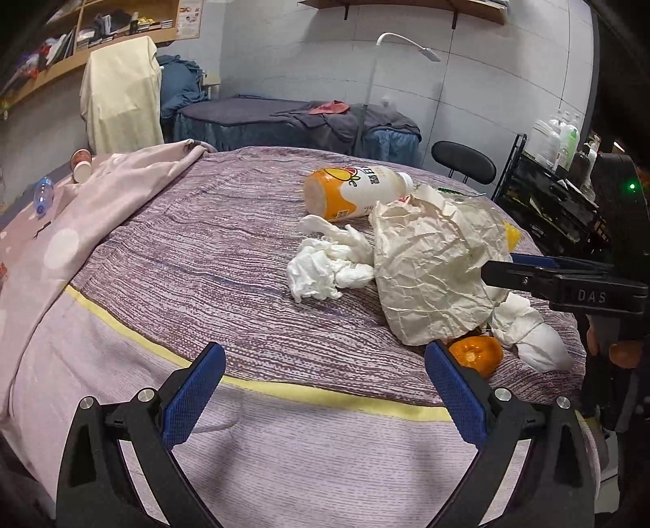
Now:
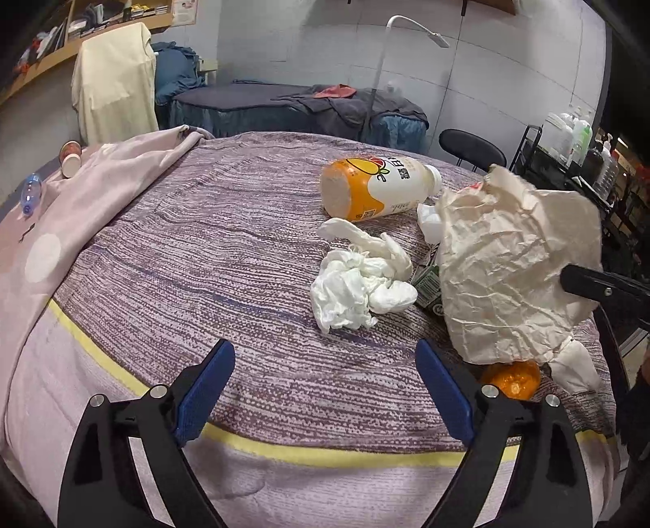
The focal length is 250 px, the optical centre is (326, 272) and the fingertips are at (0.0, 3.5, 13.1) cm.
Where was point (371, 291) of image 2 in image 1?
[336, 271]
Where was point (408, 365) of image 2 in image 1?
[367, 331]
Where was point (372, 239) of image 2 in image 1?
[340, 231]
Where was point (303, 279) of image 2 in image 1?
[284, 264]
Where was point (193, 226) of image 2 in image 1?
[197, 225]
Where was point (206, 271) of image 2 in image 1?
[208, 260]
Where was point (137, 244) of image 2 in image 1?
[149, 239]
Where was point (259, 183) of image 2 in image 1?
[255, 192]
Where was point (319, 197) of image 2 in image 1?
[303, 202]
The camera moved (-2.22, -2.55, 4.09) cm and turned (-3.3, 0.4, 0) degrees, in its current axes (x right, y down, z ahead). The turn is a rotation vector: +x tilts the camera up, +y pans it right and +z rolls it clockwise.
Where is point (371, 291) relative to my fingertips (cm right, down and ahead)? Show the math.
Same point in image 1: (336, 271)
Lens distortion: small
With the camera's turn undone = (336, 271) rotated by (3.3, -0.4, 0) degrees = (334, 257)
Disparity in x = 334 - 371 = -37 px
Pixels from centre = 334 - 326 = 8 px
Depth = (focal length * move right - pixels from centre * move ahead) / disparity = (250 * (-2.22) - 8 * 4.09) / (-37) = (-555 - 32.72) / (-37) = -587.72 / (-37) = 15.9 cm
Right of the camera = (x - centre x) * depth / focal length = (371 - 326) * 15.9 / 250 = 2.9 cm
Down from the camera = (y - centre y) * depth / focal length = (291 - 272) * 15.9 / 250 = 1.2 cm
From the fingertips = (right, down, depth) - fingertips = (2.9, 1.2, 15.9) - (0.0, 3.5, 13.1) = (2.9, -2.3, 2.8) cm
Between the fingers? no
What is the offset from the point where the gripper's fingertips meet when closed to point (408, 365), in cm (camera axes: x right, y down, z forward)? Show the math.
Same point in image 1: (367, 331)
Lens distortion: too large to triangulate
Depth by eye: about 14.4 cm
Right of the camera: about 5.2 cm
Down from the camera: about 5.9 cm
From the fingertips = (right, down, depth) - fingertips = (5.2, 5.9, 14.4) - (0.0, 3.5, 13.1) = (5.2, 2.4, 1.3) cm
Between the fingers? no
